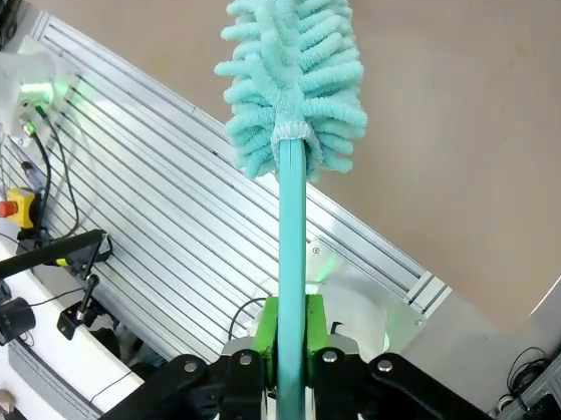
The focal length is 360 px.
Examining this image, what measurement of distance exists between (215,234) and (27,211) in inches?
17.94

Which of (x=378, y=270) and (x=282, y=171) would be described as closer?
(x=282, y=171)

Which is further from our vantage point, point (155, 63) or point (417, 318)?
point (417, 318)

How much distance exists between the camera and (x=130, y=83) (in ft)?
1.986

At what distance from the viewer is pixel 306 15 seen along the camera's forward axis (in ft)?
0.466

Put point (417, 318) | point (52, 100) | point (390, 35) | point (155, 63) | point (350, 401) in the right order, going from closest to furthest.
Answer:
point (350, 401)
point (390, 35)
point (155, 63)
point (417, 318)
point (52, 100)

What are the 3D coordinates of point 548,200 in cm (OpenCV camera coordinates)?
(32.7, -1.1, 35.7)

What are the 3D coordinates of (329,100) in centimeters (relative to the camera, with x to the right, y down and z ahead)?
(1.9, -4.2, 13.3)

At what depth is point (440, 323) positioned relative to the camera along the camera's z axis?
1271mm

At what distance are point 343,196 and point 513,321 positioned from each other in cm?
28.4

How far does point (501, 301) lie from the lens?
0.391 meters

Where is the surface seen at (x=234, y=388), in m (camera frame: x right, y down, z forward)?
(-0.012, 0.049, 0.091)

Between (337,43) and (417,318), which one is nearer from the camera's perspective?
(337,43)

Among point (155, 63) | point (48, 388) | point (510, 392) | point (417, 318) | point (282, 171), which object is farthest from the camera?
point (510, 392)

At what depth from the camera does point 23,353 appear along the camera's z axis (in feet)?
2.233

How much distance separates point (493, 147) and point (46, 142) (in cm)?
80.2

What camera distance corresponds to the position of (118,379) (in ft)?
2.018

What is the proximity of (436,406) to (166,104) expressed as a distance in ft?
2.031

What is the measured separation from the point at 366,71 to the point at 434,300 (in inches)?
15.04

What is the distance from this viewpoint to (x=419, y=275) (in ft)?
1.797

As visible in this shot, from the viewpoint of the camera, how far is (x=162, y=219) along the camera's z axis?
0.636 m

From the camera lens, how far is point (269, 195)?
0.583 meters

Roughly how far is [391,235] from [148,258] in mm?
462
